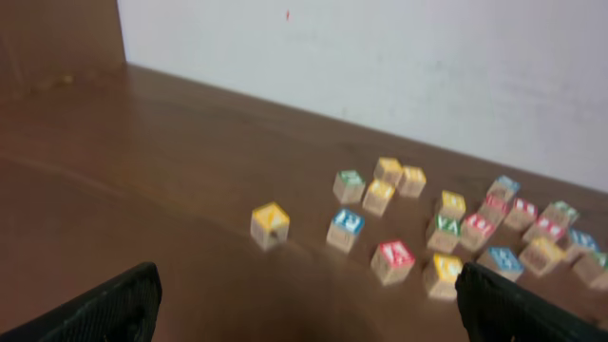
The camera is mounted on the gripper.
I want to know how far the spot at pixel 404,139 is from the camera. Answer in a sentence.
From where the picture was taken, the spot at pixel 404,139 is about 60.7 centimetres away.
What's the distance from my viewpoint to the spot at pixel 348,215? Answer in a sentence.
The range from the camera to the spot at pixel 348,215 is 35.2 centimetres.
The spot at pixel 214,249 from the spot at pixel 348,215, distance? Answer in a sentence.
The spot at pixel 214,249 and the spot at pixel 348,215 sit about 15.0 centimetres from each other.
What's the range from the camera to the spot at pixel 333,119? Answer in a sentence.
Along the camera's viewing axis, the spot at pixel 333,119 is 62.5 centimetres out.
